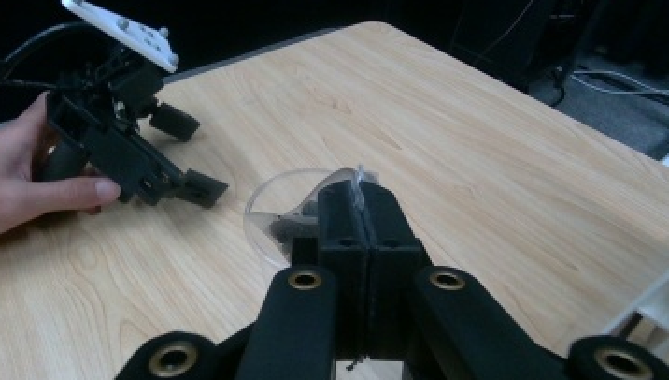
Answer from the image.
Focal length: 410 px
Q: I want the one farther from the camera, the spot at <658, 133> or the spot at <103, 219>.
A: the spot at <658, 133>
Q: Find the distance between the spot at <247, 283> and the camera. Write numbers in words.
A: two hundred eighty-one millimetres
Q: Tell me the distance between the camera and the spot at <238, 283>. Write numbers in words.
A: two hundred eighty millimetres
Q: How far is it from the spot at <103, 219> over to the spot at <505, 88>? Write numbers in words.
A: four hundred forty-nine millimetres
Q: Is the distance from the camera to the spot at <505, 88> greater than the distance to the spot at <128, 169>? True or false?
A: true
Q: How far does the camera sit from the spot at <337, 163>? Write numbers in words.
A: three hundred seventy-eight millimetres
